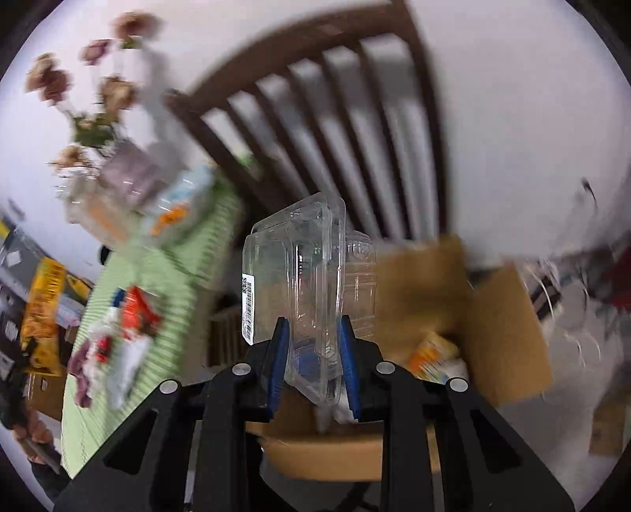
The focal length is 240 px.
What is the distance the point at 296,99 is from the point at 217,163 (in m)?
0.177

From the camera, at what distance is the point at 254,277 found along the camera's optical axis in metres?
0.187

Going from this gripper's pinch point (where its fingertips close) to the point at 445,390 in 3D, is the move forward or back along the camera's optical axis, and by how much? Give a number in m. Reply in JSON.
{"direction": "back", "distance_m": 0.067}

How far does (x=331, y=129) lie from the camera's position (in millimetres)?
336

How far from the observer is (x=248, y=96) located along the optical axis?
312 mm

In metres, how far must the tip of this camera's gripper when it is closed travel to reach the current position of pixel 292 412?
0.308

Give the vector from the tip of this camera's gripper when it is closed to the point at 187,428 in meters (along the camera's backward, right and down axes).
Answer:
(0.073, -0.042, 0.018)

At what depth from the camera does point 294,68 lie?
0.258 metres

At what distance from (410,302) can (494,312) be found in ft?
0.360

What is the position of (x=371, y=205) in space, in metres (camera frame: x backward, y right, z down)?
(-0.423, 0.104, -0.100)

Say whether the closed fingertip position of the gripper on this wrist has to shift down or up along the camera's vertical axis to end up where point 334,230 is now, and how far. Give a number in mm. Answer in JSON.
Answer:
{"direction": "up", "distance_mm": 52}

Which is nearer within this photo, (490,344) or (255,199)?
(490,344)

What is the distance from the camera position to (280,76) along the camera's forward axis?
26.6 cm

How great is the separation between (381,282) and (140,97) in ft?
2.155

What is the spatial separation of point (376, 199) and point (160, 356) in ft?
1.409

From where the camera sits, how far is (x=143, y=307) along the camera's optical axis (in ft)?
0.936

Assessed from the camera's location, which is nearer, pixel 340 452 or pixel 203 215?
pixel 340 452

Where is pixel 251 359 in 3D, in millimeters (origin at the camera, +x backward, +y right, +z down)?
(-84, -24, 37)

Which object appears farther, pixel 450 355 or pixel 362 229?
pixel 362 229

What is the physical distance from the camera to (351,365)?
0.269 ft

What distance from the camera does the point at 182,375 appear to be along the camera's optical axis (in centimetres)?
26.8

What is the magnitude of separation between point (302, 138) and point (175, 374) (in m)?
0.400

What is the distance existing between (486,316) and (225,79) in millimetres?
470

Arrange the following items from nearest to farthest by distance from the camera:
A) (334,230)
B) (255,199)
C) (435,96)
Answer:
1. (334,230)
2. (435,96)
3. (255,199)

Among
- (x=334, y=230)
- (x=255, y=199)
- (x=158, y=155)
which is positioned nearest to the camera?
(x=334, y=230)

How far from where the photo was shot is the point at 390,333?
1.119 ft

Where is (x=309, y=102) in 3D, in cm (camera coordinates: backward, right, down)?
(-29.9, -0.7, -23.0)
